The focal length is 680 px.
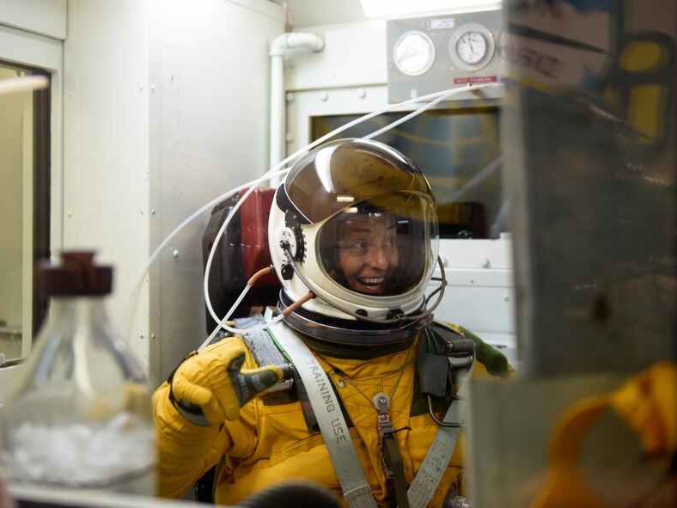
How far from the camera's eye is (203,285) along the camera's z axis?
2377 millimetres

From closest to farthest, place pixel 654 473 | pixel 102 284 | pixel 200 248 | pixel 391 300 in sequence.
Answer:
pixel 654 473 → pixel 102 284 → pixel 391 300 → pixel 200 248

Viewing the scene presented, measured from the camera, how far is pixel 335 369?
192 cm

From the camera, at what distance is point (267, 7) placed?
8.96 ft

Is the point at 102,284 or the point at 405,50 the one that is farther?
the point at 405,50

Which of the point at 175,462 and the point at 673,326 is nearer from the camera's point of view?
the point at 673,326

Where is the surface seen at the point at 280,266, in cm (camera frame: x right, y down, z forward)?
(-17, 4, 204)

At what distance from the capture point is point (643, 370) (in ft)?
2.24

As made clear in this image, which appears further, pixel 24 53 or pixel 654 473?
pixel 24 53

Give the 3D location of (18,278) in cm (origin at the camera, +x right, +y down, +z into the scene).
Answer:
(-96, 7, 203)

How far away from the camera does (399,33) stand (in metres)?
2.60

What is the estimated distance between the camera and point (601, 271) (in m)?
0.71

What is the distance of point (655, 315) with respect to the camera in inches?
27.3

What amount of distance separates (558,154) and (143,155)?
1690 millimetres

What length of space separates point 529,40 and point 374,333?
1240mm

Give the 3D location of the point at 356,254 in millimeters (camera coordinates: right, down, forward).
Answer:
(52, 3, 2020)

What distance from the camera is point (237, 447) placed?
177 centimetres

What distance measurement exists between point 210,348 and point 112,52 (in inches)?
41.4

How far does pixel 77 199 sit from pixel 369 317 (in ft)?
3.42

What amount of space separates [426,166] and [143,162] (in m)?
1.16

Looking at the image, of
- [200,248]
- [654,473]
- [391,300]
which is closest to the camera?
[654,473]

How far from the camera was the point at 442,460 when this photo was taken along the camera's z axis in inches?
70.8

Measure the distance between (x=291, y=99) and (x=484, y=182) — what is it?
0.88m
